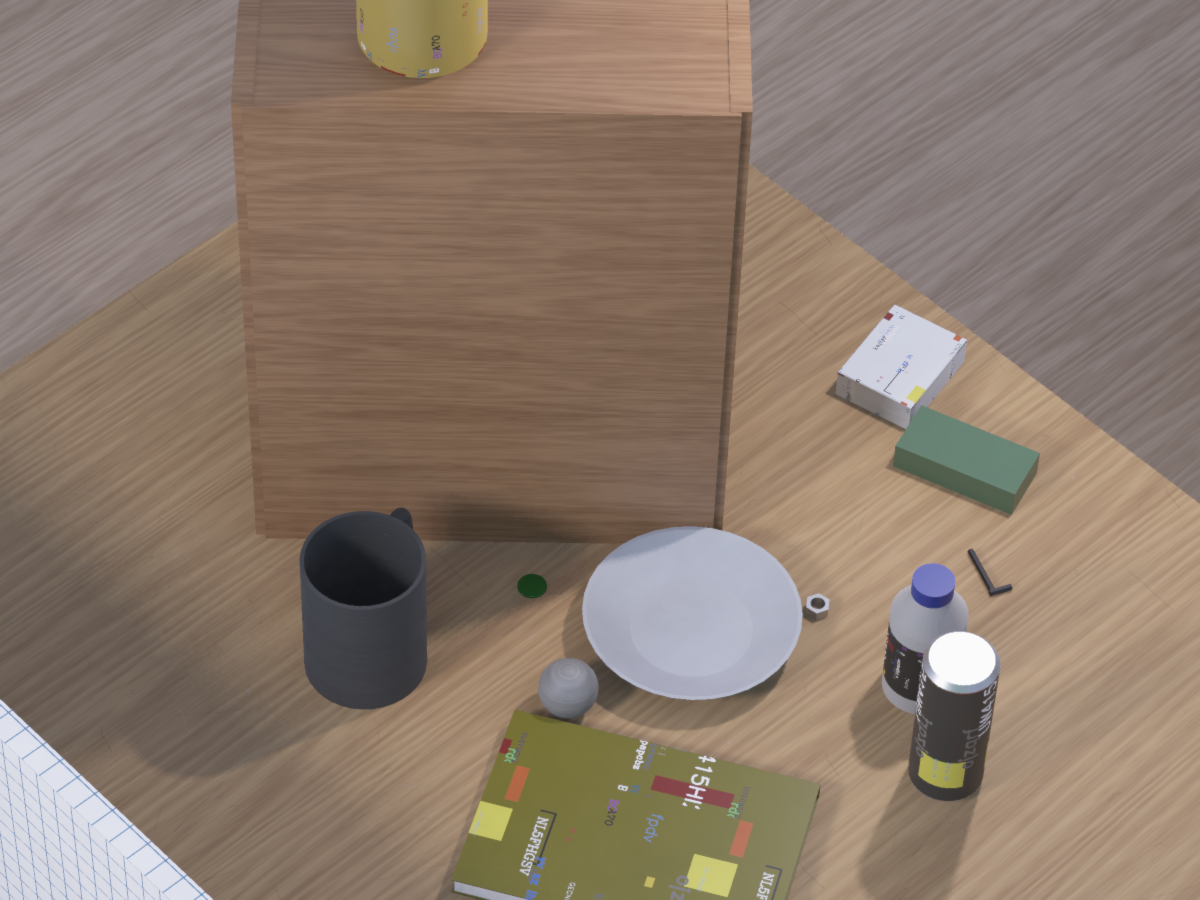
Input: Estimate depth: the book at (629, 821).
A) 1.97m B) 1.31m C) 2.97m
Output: C
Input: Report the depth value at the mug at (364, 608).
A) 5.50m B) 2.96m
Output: B
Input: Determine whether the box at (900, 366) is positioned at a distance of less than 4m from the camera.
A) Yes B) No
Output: A
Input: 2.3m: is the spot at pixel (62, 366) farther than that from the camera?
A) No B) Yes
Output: B
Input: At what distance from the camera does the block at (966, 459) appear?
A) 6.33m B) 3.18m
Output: B
